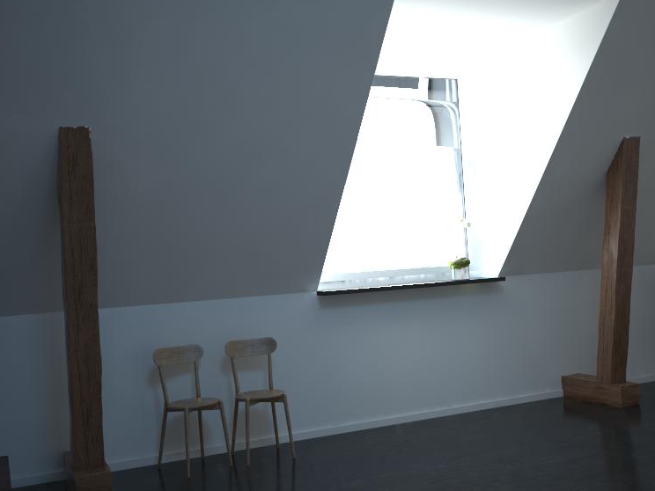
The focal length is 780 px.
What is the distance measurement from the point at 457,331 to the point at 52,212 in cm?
287

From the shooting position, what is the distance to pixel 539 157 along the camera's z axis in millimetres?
5202

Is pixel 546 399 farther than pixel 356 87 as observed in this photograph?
Yes

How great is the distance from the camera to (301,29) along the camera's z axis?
154 inches

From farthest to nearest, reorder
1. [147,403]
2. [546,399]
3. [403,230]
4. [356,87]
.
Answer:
[403,230] > [546,399] > [147,403] > [356,87]

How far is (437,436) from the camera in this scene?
15.9ft

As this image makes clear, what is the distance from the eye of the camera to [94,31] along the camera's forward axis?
3580 mm

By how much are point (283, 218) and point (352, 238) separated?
1705 centimetres

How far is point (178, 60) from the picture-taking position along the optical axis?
3802 millimetres

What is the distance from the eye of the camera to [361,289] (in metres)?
5.14

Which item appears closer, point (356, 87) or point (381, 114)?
point (356, 87)

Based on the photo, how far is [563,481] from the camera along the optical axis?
3736 millimetres

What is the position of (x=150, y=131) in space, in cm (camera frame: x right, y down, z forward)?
(-89, -57, 399)

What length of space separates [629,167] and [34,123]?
3.76 m

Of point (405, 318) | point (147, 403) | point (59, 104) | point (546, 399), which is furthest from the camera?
point (546, 399)

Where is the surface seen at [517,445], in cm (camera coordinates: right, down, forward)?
(111, 117, 449)

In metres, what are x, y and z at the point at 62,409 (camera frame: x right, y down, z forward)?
(-1.51, 0.94, 4.50)

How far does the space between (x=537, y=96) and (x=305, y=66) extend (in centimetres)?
190

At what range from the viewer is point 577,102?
4.87 meters

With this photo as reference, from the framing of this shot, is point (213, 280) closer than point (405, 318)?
Yes

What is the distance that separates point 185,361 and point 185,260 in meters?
0.61

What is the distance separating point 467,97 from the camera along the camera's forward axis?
19.3 feet

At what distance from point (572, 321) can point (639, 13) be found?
7.88 feet
